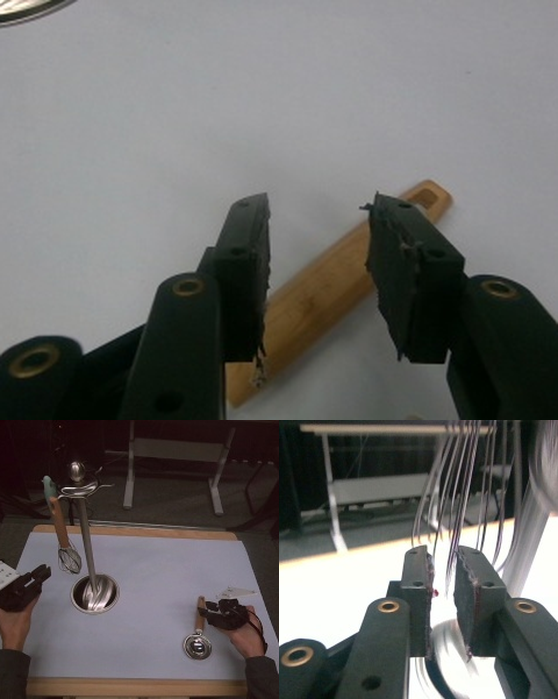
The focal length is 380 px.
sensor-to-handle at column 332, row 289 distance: 13 centimeters.
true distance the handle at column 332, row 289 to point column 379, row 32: 17 centimeters.
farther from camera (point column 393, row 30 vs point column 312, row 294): Point column 393, row 30.
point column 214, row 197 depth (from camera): 18 centimeters.
